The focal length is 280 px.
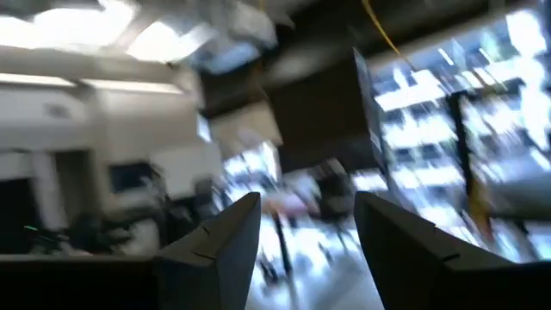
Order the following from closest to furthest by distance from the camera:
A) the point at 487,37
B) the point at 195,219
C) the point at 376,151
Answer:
the point at 487,37 → the point at 376,151 → the point at 195,219

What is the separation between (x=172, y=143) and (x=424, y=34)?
3338mm

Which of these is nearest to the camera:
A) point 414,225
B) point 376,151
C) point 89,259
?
point 89,259

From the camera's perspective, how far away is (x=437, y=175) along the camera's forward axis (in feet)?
9.601

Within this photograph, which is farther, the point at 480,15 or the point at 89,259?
the point at 480,15

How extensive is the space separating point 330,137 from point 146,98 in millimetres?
2462

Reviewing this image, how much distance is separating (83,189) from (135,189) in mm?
740

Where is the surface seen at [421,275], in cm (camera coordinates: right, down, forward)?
(3.3, 2.7, 6.3)

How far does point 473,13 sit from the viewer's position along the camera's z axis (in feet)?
8.050

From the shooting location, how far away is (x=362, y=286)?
240.2 centimetres

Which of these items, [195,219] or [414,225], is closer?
[414,225]

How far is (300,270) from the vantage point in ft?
9.678

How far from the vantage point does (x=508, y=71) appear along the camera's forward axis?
2.443 meters

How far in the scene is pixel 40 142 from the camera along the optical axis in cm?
289.5

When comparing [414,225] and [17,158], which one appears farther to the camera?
[17,158]

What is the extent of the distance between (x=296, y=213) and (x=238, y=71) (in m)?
2.548

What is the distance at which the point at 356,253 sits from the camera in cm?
308.7

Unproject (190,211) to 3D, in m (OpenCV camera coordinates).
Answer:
(-1.243, 0.762, 3.954)

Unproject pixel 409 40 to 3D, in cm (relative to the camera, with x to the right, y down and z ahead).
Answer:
(132.0, -118.4, 277.7)

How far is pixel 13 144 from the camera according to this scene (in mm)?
2744

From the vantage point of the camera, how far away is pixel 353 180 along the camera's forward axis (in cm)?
337.8

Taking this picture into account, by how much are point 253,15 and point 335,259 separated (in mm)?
2834

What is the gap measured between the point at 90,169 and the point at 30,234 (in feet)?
2.738
